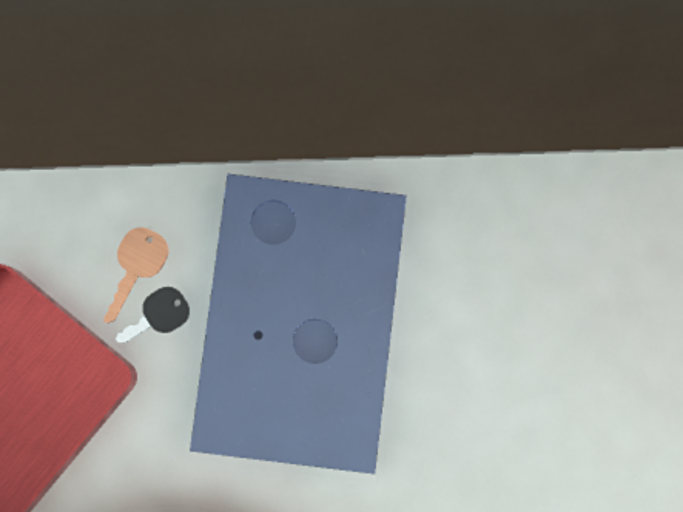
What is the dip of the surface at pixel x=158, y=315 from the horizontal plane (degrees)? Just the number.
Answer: 0
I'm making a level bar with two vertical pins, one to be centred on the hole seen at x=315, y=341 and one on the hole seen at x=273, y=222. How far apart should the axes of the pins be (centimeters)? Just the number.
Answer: 7
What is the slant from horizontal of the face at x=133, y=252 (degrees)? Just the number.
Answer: 0
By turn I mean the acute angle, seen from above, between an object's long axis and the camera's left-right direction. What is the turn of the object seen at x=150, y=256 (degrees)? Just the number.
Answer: 63
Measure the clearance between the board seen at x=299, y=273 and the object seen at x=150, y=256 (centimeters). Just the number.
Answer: 3
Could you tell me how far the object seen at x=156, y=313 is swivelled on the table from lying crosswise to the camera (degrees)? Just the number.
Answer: 33
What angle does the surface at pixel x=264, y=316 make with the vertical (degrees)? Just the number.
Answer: 90
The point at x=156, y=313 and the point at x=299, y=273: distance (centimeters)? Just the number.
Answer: 8
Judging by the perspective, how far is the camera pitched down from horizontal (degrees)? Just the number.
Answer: 79
